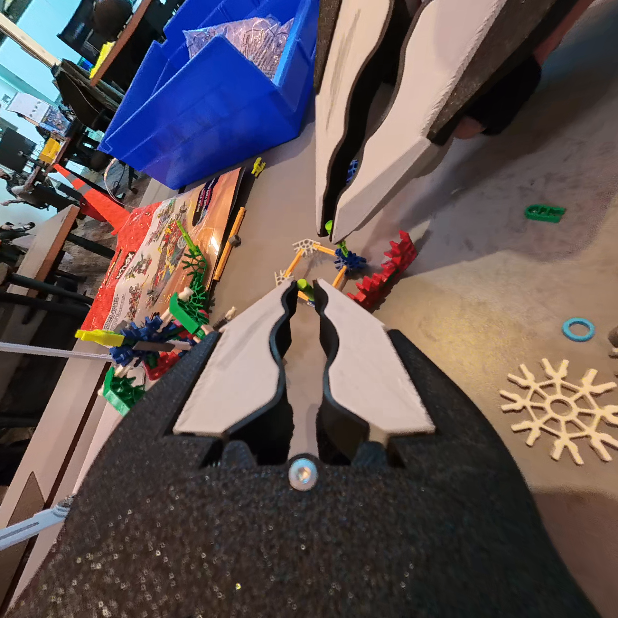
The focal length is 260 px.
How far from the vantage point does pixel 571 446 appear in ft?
0.316

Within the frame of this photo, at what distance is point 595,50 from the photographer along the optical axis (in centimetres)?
14.2

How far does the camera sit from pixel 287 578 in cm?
3.9

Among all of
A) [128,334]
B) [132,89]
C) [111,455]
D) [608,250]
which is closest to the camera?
[111,455]

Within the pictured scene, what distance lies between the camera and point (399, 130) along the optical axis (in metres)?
0.102

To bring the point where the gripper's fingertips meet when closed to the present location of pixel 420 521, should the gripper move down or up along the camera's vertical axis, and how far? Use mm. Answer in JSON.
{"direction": "down", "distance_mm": 52}

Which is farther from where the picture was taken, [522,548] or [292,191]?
[292,191]

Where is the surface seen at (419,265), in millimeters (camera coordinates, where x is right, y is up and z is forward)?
(68, 27, 158)

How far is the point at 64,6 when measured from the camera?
423.9 cm

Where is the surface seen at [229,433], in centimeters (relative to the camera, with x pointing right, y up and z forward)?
(-1.9, -3.0, 6.3)

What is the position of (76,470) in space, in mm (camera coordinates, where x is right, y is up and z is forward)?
(-274, -190, 306)

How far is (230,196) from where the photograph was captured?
0.927ft

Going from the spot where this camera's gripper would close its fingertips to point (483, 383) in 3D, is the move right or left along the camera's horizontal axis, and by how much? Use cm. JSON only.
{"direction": "right", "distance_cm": 8.2}

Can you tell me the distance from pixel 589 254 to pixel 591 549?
4.50 inches

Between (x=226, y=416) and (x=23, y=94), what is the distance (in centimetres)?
520.8

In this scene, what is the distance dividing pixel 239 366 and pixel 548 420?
0.125 meters

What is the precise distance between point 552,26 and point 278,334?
12.3 centimetres

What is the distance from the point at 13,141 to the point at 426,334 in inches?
244.42

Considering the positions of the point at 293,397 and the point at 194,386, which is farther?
the point at 293,397

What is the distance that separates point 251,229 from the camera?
271 mm

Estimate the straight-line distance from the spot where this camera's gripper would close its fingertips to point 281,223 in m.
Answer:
0.118

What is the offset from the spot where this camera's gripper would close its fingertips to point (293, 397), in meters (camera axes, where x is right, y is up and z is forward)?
(-0.011, -0.076, 0.025)

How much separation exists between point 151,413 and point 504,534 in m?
0.080

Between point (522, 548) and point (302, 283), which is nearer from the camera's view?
point (522, 548)

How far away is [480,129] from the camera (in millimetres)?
109

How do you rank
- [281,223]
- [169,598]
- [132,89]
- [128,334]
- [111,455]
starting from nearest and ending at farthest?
1. [169,598]
2. [111,455]
3. [128,334]
4. [281,223]
5. [132,89]

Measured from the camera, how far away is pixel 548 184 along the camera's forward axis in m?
0.134
